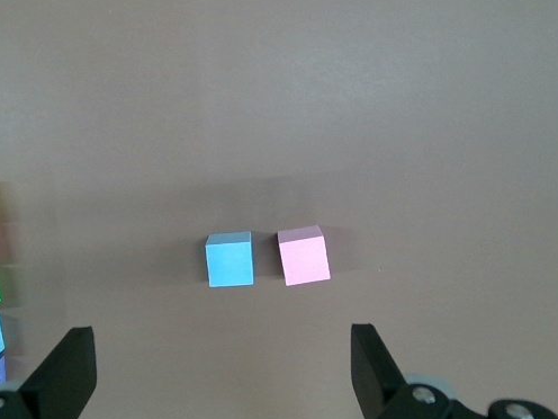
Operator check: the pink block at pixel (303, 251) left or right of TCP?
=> right
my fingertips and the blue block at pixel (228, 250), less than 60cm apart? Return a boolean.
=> true
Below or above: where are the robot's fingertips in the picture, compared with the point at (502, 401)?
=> above
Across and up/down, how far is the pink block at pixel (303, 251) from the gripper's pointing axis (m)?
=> right 0.082, then down 0.092
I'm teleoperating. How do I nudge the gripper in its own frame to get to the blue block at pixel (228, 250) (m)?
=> left 0.017, then down 0.092, then forward 0.416
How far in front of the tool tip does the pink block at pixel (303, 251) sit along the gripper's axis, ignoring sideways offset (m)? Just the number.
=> 0.411
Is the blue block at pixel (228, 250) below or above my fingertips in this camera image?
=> above
